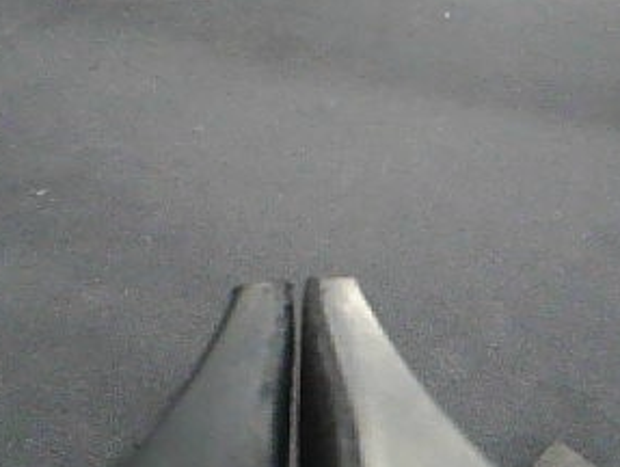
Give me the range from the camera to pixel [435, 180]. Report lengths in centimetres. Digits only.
66.7

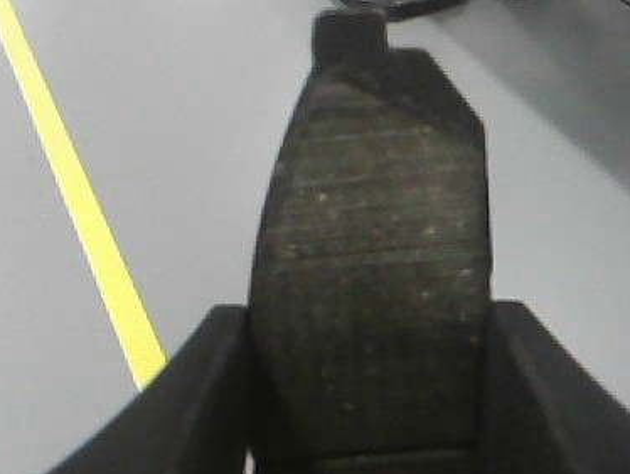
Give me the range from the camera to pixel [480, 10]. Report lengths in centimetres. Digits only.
221.3

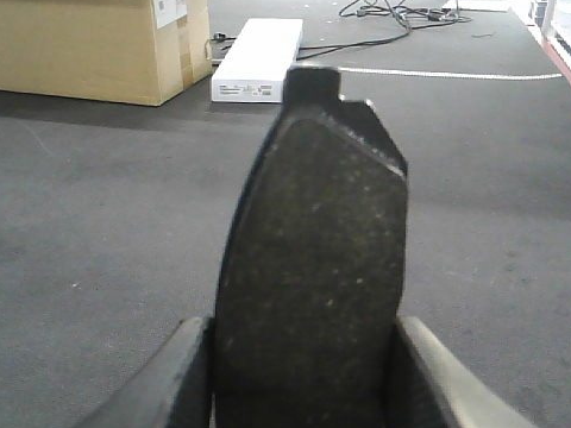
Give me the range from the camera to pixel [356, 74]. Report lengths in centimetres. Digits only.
126.7

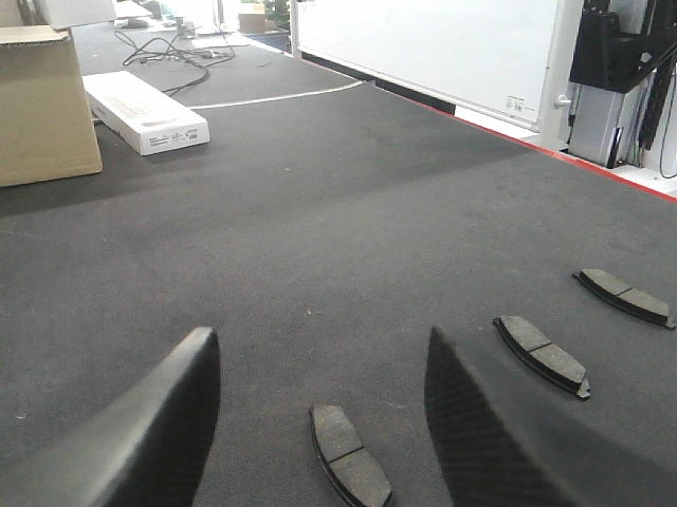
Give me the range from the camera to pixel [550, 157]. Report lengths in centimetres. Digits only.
96.9

